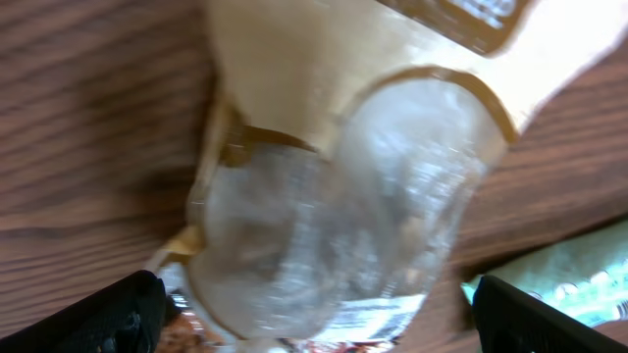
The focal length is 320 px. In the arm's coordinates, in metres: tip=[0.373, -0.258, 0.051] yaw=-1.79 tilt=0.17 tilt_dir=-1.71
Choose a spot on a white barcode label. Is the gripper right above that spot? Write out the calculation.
White barcode label: at (371, 320)
Spot straight below the gripper: (302, 248)
Error right in the image: about 0.030 m
Error up in the image: about -0.043 m
Image right, in the arm's axes = (cos(yaw), sin(yaw)) = (cos(-1.79), sin(-1.79)) = (-0.217, -0.976)
Image up, in the arm's axes = (-sin(yaw), cos(yaw)) = (0.976, -0.217)
Move = error right * image right + error up * image up = 0.030 * (-0.217, -0.976) + (-0.043) * (0.976, -0.217) = (-0.048, -0.020) m
New position = tip + move = (0.373, -0.258) + (-0.048, -0.020) = (0.325, -0.278) m
Distance to move = sqrt((-0.048)^2 + (-0.020)^2) = 0.052 m
Lined up (within 0.02 m)? 0.052 >= 0.02, so no
